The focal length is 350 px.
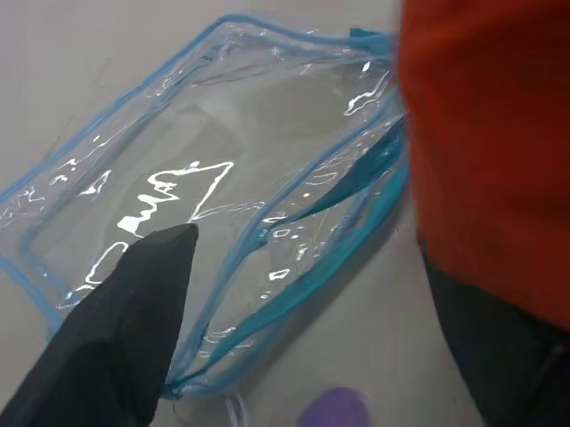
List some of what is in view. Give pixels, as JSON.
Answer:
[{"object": "empty pouch", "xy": [205, 187]}]

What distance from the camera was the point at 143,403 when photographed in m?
0.066

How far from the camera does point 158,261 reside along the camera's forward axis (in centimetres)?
7.2

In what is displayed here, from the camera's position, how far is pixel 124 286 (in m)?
0.064

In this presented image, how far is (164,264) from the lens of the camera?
7.5 centimetres
